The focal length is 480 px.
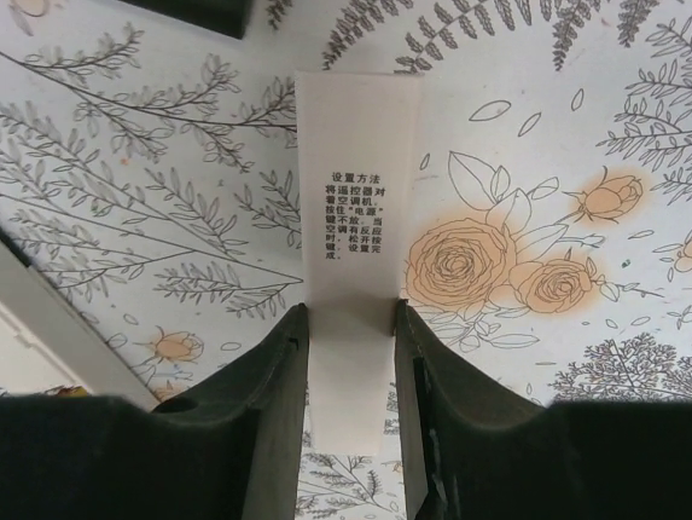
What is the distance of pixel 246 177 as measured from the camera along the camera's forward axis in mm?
151

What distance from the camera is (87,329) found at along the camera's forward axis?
0.601 ft

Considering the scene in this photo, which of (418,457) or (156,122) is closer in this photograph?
(418,457)

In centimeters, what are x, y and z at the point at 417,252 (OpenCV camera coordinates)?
(2.6, -0.3, 16.9)

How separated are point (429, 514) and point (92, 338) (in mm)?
159

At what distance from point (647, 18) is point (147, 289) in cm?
18.1

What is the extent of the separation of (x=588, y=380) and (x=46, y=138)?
231mm

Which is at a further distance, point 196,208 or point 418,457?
point 196,208

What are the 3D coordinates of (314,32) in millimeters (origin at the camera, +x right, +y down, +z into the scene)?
(-8, -61, 127)

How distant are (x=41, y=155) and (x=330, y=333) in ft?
0.342

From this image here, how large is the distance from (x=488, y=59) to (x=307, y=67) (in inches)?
2.01

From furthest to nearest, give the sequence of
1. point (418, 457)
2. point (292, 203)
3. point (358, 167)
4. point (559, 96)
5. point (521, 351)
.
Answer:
point (521, 351) → point (292, 203) → point (559, 96) → point (358, 167) → point (418, 457)

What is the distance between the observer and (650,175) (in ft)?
0.503

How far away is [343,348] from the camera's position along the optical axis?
0.154 metres

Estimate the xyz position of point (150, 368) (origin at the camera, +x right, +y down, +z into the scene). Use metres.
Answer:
(-0.082, 0.045, 0.201)

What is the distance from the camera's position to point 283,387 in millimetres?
84

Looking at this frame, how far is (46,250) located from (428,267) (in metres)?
0.135

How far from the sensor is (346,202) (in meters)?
0.119

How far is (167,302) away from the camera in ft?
0.593

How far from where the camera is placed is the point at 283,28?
126 mm

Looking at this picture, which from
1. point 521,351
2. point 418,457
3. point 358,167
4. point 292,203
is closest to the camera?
point 418,457

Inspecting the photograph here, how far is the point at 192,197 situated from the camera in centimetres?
15.5

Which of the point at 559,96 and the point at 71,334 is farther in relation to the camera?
the point at 71,334
